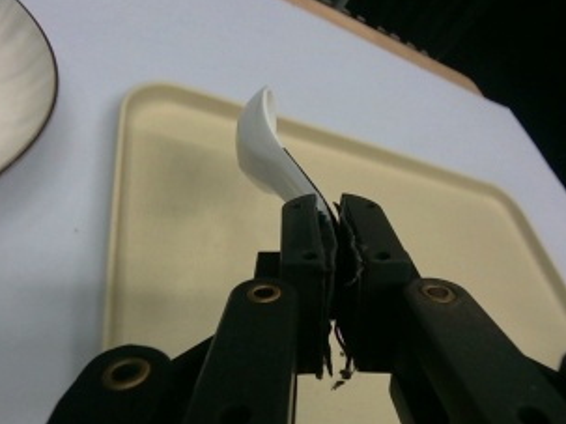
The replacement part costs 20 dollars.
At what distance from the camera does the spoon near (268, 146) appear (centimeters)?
approximately 12.9 cm
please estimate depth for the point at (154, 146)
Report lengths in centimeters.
approximately 22.0 cm
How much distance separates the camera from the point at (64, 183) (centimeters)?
approximately 18.4 cm
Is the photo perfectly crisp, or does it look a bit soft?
The photo looks a bit soft, with fine detail not very crisp.
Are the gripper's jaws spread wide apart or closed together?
The jaws are closed together.
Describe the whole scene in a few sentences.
A black gripper holds a white spoon above a beige tray on a white surface. Part of a pale round dish with a dark rim shows at the left edge. The upper right corner is dark.
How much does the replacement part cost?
The replacement part costs 20 dollars.
